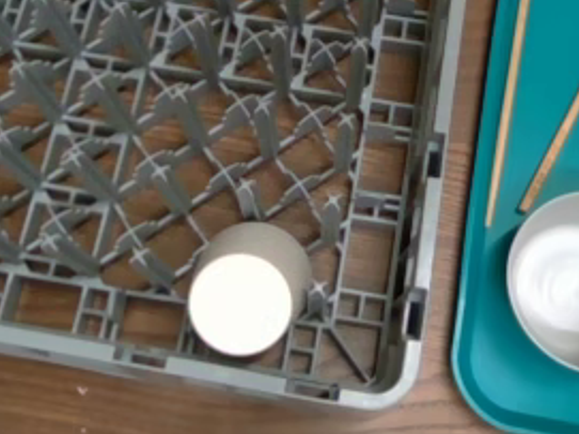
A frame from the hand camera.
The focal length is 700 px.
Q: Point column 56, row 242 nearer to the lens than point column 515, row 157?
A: yes
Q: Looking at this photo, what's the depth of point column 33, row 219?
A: roughly 0.490m
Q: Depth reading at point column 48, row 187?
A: roughly 0.495m
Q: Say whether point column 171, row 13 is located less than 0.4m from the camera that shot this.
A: no
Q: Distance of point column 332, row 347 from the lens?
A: roughly 0.463m
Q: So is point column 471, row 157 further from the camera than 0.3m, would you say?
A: yes
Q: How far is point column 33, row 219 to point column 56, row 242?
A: roughly 0.095m
